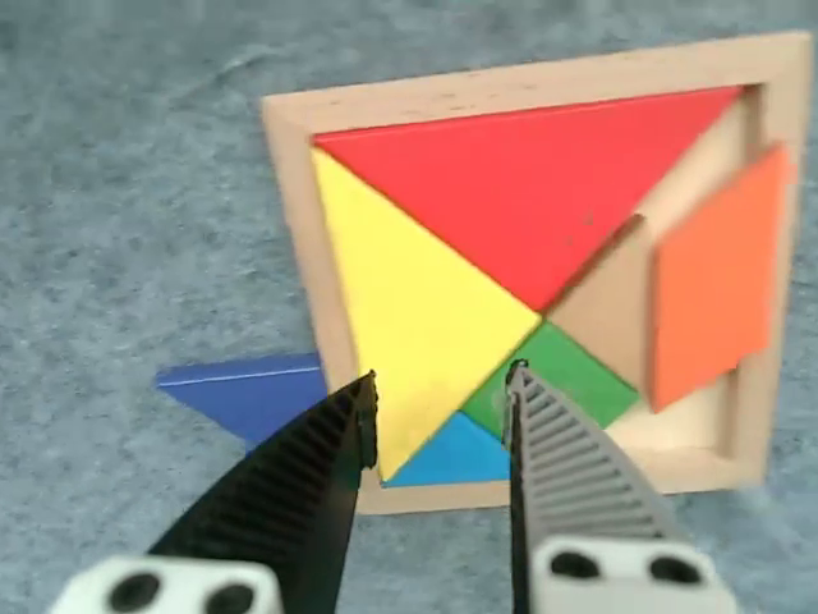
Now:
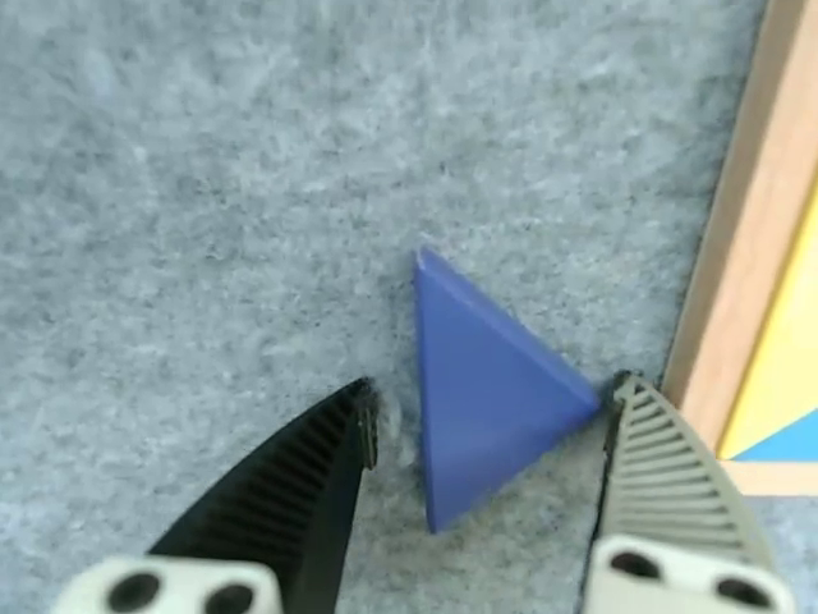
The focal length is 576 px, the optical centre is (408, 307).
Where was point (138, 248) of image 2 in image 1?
[31, 394]
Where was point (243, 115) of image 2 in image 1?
[70, 315]
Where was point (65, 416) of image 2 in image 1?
[12, 501]
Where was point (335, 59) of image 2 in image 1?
[112, 280]
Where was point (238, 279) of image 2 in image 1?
[91, 405]
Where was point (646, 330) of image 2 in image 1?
hidden
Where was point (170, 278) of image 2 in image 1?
[53, 409]
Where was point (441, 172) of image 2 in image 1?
[190, 329]
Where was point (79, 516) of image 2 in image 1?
[34, 569]
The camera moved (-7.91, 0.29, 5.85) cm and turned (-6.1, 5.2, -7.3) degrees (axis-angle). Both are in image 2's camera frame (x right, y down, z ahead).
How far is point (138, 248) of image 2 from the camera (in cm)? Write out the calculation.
Match in image 1: (31, 394)
Lens distortion: small
Corrected for the turn = (31, 394) rotated by (6.1, -5.2, 7.3) degrees = (-51, 281)
Parallax in x = -51 - 138 = -189 px
Pixels from centre = -51 - 408 = -459 px
Depth = (focal length * move right - pixels from centre * move ahead) / parallax = (576 * (-7.91) - (-459) * 5.85) / (-189) = (-4556.16 - (-2685.15)) / (-189) = -1871.01 / (-189) = 9.9 cm
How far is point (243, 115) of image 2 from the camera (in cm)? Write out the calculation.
Match in image 1: (70, 315)
Lens distortion: small
Corrected for the turn = (70, 315) rotated by (6.1, -5.2, 7.3) degrees = (-2, 203)
Parallax in x = -2 - 243 = -245 px
Pixels from centre = -2 - 408 = -410 px
Depth = (focal length * move right - pixels from centre * move ahead) / parallax = (576 * (-7.91) - (-410) * 5.85) / (-245) = (-4556.16 - (-2398.5)) / (-245) = -2157.66 / (-245) = 8.8 cm
